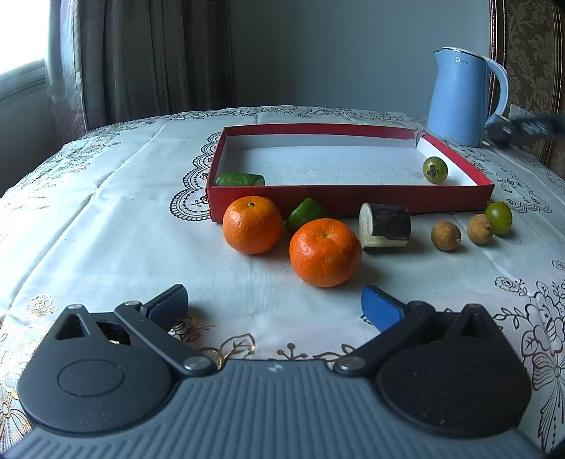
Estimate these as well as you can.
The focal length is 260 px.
what is distance between point x=284, y=157 and point x=110, y=224
A) 0.104 m
B) 0.467 m
C) 0.220 m
D) 0.049 m
C) 0.220 m
How far do you reckon point x=345, y=154 is from point x=410, y=148?
A) 0.133 m
B) 0.278 m
A) 0.133 m
How far apart are point x=398, y=220 and point x=262, y=48 in real space, point to point?
A) 1.245 m
B) 0.618 m
A) 1.245 m
does point x=262, y=48 exceed 2 m in distance from the camera
A) Yes
B) No
B) No
How far away does point x=344, y=54 sit from the point where this was shot?
A) 0.517 m
B) 1.008 m
B) 1.008 m
Of the two, point x=398, y=220 and point x=284, y=157, which is closest to the camera?
A) point x=284, y=157
B) point x=398, y=220
B) point x=398, y=220
What's the distance to point x=410, y=148 from the camera position?
A) 0.091 m
B) 0.376 m
C) 0.185 m
D) 0.765 m
B) 0.376 m
How far away from the viewer does point x=110, y=224 sit?
A) 0.534 m
B) 0.216 m
C) 0.137 m
D) 0.339 m
B) 0.216 m
